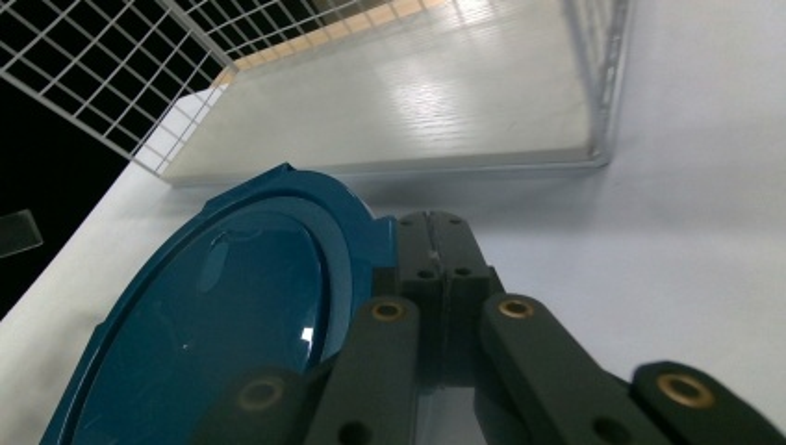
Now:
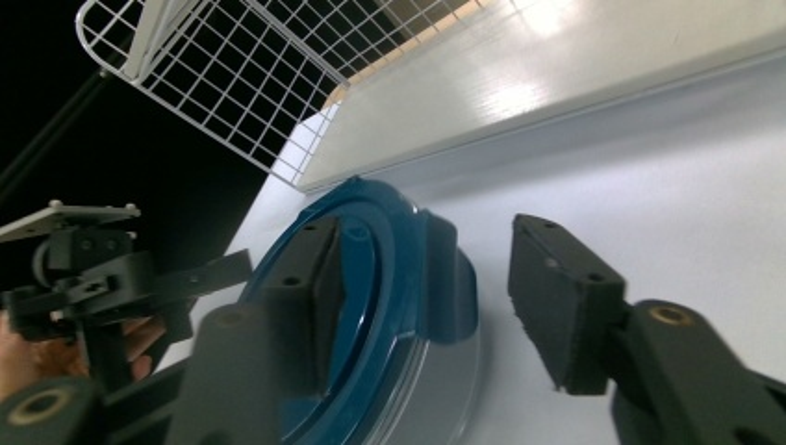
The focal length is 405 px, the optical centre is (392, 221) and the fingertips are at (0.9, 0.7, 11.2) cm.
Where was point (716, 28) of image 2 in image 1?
[540, 128]
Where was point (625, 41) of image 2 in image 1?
[477, 113]
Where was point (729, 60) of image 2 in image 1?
[544, 160]
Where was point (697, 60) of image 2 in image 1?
[522, 153]
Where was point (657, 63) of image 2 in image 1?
[493, 146]
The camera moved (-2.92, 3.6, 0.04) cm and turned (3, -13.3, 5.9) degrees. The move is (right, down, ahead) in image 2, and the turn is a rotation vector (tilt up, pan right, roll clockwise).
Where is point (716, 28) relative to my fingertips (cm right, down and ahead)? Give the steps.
In image 1: (540, 128)
Lens distortion: small
With the camera's turn undone = (540, 128) rotated by (-3, 13.3, -5.9) degrees = (645, 119)
Shift in y = 119 - 28 = 91 px
Pixels from centre = 119 - 221 = -102 px
Depth = (focal length * move down - pixels from centre * move ahead) / shift = (405 * 3.6 - (-102) * 0.04) / 91 = (1458 - (-4.08)) / 91 = 1462.08 / 91 = 16.1 cm
Right of the camera = (x - centre x) * depth / focal length = (716 - 392) * 16.1 / 405 = 12.9 cm
Down from the camera = (y - centre y) * depth / focal length = (28 - 221) * 16.1 / 405 = -7.7 cm
From the fingertips = (right, down, depth) - fingertips = (12.9, -7.7, 16.1) - (0.9, 0.7, 11.2) = (12.0, -8.4, 4.9) cm
Between the fingers? no
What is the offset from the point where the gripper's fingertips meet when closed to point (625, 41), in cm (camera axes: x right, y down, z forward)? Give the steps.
In image 1: (477, 113)
Lens distortion: small
With the camera's turn undone = (477, 113) rotated by (-3, 13.3, -5.9) degrees = (568, 114)
Shift in y = 114 - 41 = 73 px
Pixels from centre = 114 - 221 = -107 px
Depth = (focal length * move down - pixels from centre * move ahead) / shift = (405 * 3.6 - (-107) * 0.04) / 73 = (1458 - (-4.28)) / 73 = 1462.28 / 73 = 20.0 cm
Right of the camera ~ 11.7 cm
Down from the camera ~ -9.0 cm
From the fingertips = (right, down, depth) - fingertips = (11.7, -9.0, 20.0) - (0.9, 0.7, 11.2) = (10.8, -9.7, 8.8) cm
Between the fingers? no
